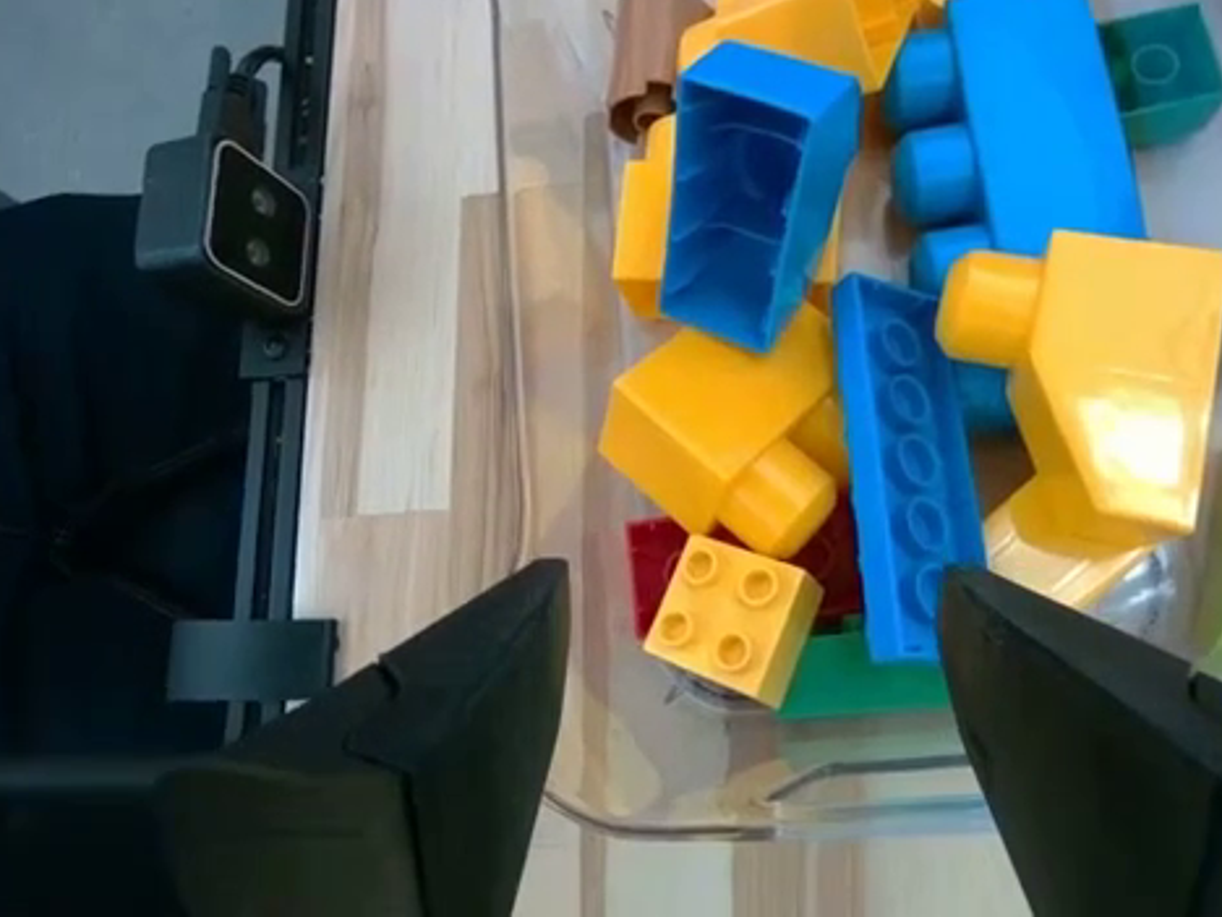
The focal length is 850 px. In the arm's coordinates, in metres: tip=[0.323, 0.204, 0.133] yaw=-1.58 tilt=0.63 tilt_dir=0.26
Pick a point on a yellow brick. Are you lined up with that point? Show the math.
Yellow brick: pixel (742, 602)
Where the gripper would land if lowered vertically: (796, 628)
Offset right in the image ≈ -0.013 m
Offset up in the image ≈ 0.006 m
Image right, in the arm's axes = (cos(yaw), sin(yaw)) = (cos(-1.58), sin(-1.58)) = (-0.009, -1.000)
Image up, in the arm's axes = (-sin(yaw), cos(yaw)) = (1.000, -0.009)
Move = offset right · image right + offset up · image up = -0.013 · (-0.009, -1.000) + 0.006 · (1.000, -0.009) = (0.006, 0.013) m
Goal = tip + move = (0.323, 0.204) + (0.006, 0.013) = (0.329, 0.217) m
Distance to move = √(0.006² + 0.013²) = 0.014 m
Lined up (within 0.02 m)? 0.014 < 0.02, so yes
